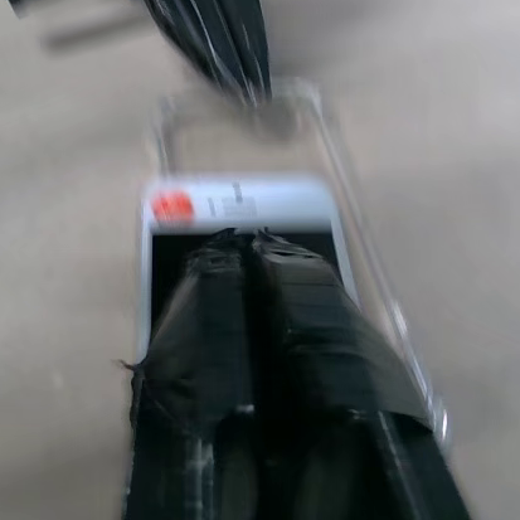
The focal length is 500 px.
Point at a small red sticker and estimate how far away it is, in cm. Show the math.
Location: (171, 205)
Endpoints: (151, 206), (192, 206)
Size in the image = 192 - 151 = 41 px
True size: about 1.2 cm
Depth = focal length * true size / size in the image = 500 * 1.2 / 41 = 14.6 cm
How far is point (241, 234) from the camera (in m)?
0.094
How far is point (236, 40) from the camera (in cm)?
14.9
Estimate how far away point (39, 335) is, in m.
0.133
